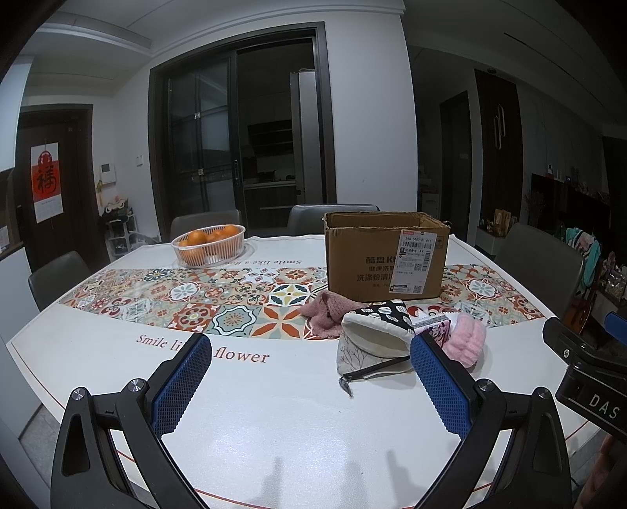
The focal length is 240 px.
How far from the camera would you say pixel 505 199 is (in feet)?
6.769

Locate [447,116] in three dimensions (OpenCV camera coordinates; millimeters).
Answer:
(2017, -2219, 2624)

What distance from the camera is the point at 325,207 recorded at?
94.1cm

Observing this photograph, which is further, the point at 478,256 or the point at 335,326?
the point at 478,256

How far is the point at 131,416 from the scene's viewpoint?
0.153 ft

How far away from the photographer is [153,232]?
187.5 cm

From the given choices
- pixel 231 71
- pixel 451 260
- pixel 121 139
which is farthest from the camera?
pixel 121 139

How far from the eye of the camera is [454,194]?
9.591 feet

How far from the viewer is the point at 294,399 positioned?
0.874 ft

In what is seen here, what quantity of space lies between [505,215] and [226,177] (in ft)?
8.999

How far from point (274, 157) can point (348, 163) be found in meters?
2.457

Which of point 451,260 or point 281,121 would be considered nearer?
point 451,260

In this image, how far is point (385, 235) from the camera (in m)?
0.399

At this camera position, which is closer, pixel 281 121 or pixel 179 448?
pixel 179 448

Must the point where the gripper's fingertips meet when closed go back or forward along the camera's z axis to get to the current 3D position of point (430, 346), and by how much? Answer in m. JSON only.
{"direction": "back", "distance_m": 0.041}

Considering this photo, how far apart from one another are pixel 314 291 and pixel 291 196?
3.173m

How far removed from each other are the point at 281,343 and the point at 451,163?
367.0 centimetres

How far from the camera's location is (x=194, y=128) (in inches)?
63.11

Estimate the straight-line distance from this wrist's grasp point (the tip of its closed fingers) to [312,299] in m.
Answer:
0.358

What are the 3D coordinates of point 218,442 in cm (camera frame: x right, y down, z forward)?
(-10.4, 19.8, 20.3)

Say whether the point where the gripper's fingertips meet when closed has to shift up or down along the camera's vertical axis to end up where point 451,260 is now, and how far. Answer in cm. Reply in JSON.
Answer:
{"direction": "up", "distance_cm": 5.0}

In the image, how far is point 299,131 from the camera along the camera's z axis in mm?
1687

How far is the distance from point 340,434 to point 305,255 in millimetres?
553

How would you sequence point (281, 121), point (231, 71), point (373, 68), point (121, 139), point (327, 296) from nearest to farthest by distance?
point (327, 296), point (373, 68), point (231, 71), point (121, 139), point (281, 121)

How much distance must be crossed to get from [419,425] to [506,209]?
303.1cm

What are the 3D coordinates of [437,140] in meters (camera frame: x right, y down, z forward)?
(2.026, -2.000, 3.073)

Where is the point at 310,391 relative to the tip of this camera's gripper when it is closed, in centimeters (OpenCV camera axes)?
(0.0, 12.4, 14.6)
